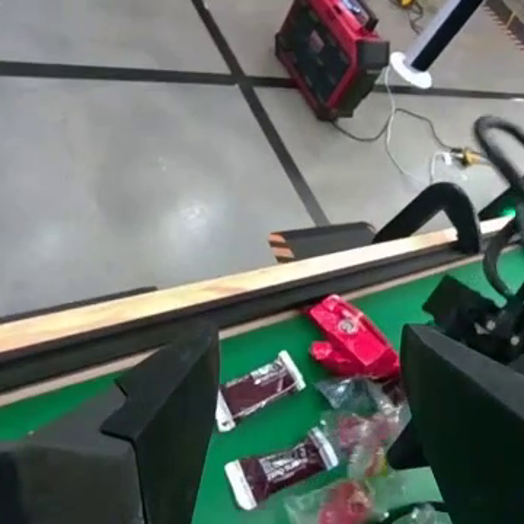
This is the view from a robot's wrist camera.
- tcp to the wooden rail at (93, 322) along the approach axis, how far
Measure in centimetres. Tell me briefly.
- That'd be 18.4 cm.
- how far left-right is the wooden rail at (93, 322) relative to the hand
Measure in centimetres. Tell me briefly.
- For the wooden rail at (93, 322): 13.0 cm left.
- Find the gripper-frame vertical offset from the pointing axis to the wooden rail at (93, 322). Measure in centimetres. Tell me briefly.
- Go 8.6 cm down.
